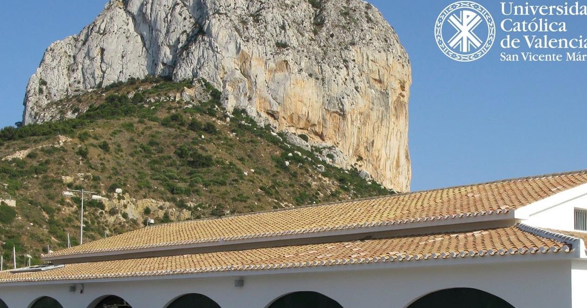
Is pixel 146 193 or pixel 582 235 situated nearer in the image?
pixel 582 235

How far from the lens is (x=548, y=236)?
15.1 metres

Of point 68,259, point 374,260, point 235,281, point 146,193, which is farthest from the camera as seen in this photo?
point 146,193

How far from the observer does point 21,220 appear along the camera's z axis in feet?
190

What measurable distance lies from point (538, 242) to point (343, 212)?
415 inches

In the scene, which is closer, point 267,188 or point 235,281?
point 235,281

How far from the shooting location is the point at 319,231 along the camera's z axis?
71.2 feet

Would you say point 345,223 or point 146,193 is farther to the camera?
point 146,193

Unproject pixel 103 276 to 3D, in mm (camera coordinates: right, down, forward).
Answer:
(-5616, 3643, 23374)

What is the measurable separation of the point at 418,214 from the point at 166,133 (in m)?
54.8

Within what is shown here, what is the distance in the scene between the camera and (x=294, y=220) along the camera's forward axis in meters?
25.3

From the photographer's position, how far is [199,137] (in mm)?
73797

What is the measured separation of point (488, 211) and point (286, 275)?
503cm

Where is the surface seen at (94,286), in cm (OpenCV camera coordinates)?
(-618, 413, 2450)

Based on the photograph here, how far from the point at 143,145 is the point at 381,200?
47593 mm

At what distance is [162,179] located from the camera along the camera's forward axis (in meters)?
65.4

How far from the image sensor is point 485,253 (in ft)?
47.8

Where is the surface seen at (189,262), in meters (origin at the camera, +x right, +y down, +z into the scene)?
(-3.04, 3.18, 22.90)

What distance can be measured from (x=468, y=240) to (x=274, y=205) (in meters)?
50.9

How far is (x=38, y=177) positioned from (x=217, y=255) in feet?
144

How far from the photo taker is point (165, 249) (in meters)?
26.7

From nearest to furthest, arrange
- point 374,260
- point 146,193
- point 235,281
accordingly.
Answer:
point 374,260
point 235,281
point 146,193

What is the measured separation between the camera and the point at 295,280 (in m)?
18.5
